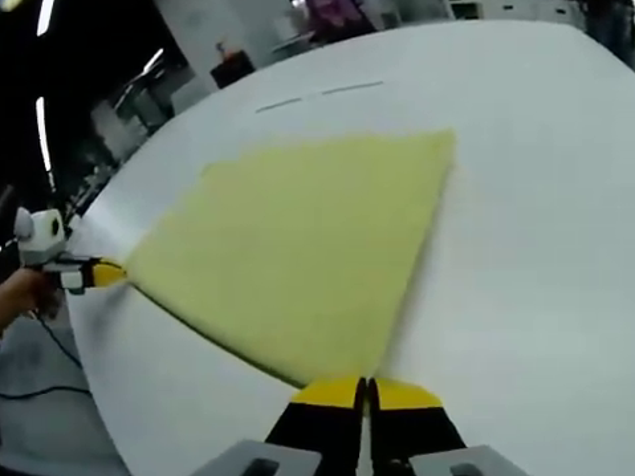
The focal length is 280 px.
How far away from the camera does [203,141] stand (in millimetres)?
612

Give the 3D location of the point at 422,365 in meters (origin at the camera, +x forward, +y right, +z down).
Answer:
(0.118, 0.049, 0.062)

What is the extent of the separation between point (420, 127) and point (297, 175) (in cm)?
13.1

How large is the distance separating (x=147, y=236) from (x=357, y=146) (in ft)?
1.107

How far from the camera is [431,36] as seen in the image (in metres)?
0.525

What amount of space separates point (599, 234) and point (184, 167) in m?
0.636

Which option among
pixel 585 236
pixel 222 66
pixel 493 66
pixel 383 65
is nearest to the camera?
pixel 585 236

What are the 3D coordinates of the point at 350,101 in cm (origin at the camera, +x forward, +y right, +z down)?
(37.2, 4.2, -19.8)

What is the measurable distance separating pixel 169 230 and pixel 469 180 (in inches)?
14.15

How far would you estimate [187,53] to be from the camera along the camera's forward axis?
2.576 m

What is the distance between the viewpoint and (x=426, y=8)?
147.6cm

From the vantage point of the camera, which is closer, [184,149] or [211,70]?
[184,149]

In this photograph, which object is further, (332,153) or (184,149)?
(184,149)

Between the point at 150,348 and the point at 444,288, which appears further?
the point at 150,348

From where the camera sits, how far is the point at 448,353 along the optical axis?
11.6 cm

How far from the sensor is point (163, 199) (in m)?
0.465

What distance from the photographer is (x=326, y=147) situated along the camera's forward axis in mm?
288

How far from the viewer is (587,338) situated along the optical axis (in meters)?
0.080

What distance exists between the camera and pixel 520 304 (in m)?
0.111

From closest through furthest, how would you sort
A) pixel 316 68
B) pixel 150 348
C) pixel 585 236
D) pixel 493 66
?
1. pixel 585 236
2. pixel 150 348
3. pixel 493 66
4. pixel 316 68

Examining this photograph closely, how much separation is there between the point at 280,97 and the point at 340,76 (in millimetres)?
141

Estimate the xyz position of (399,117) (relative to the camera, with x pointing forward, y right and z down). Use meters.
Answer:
(0.283, 0.087, -0.136)

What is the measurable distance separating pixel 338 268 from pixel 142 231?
0.407 m
